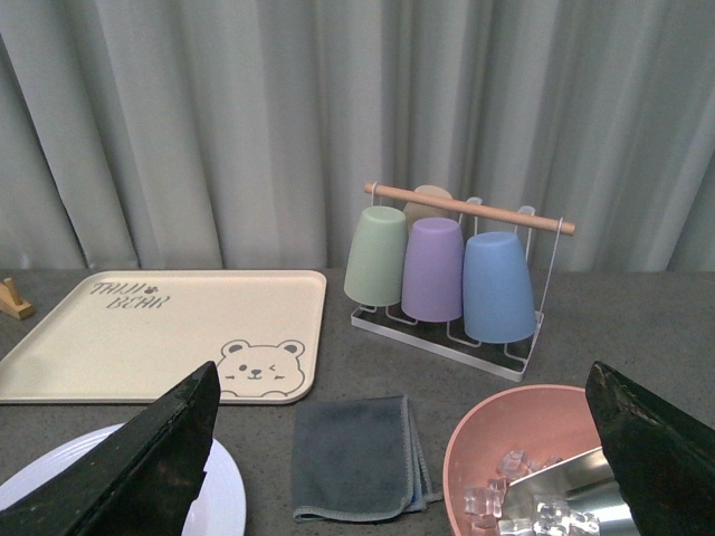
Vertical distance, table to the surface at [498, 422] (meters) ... 0.077
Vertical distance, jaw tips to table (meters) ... 0.304
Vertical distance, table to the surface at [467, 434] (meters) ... 0.089
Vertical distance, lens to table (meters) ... 0.375
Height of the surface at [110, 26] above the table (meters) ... 0.364
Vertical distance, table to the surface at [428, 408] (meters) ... 0.000
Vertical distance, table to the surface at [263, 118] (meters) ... 0.249
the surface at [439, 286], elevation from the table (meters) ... 0.107
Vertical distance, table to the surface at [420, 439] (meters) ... 0.000
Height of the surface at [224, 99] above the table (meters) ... 0.274
